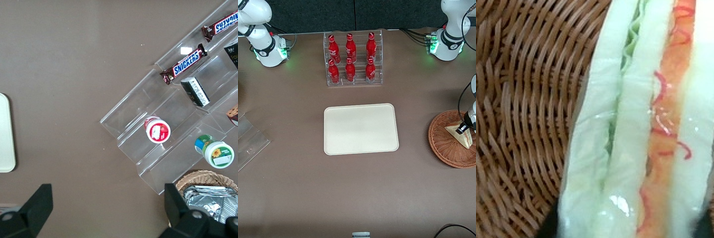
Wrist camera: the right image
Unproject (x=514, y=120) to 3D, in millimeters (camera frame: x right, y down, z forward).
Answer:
(-41, 0, 236)

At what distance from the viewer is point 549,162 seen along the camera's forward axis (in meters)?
0.24

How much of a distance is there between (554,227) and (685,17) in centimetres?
9.2

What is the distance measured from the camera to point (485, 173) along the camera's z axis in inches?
9.30

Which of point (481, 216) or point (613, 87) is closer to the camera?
point (613, 87)

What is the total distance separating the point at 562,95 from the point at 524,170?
4.7 centimetres

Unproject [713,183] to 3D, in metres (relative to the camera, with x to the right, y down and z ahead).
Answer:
(0.041, 0.023, 0.148)

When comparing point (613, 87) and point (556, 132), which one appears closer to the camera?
point (613, 87)

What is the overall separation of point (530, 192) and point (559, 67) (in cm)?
7.0

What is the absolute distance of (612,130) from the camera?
15.1cm

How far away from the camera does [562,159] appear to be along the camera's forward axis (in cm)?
23.5

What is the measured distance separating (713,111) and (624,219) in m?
0.05

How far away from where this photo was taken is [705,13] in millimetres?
168

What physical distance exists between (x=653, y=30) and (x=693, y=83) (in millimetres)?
29

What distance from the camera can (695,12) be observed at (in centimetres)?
16.9

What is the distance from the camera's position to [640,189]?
14.1cm

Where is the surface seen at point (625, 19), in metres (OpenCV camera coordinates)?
(0.012, -0.040, 0.174)

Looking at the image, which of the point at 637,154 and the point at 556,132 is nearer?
the point at 637,154

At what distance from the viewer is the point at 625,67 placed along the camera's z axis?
162 millimetres

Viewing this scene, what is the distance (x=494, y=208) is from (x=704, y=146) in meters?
0.13

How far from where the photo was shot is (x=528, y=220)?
0.805 feet
